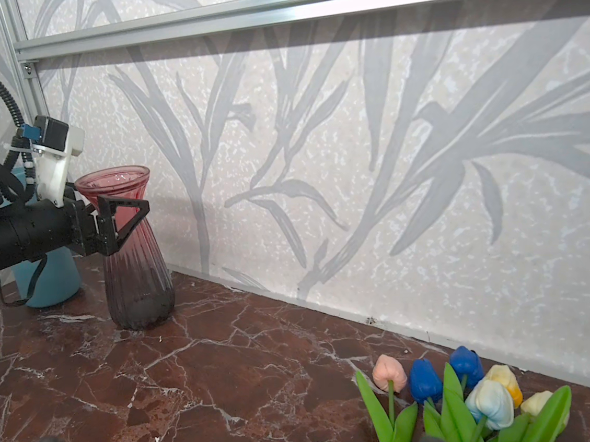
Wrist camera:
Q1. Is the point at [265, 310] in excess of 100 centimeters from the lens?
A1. No.

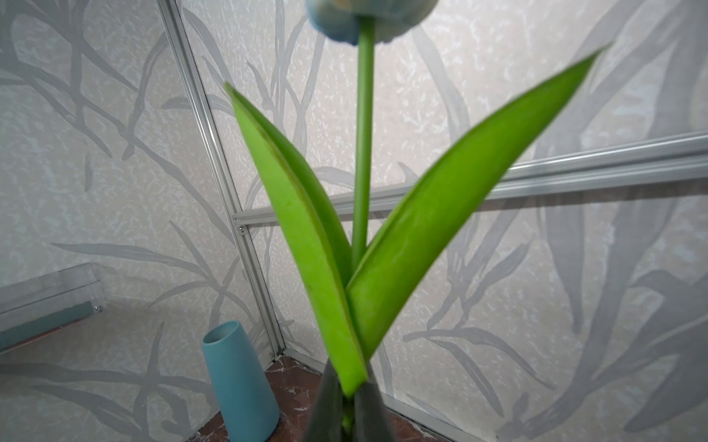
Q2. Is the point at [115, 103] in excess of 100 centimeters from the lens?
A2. No.

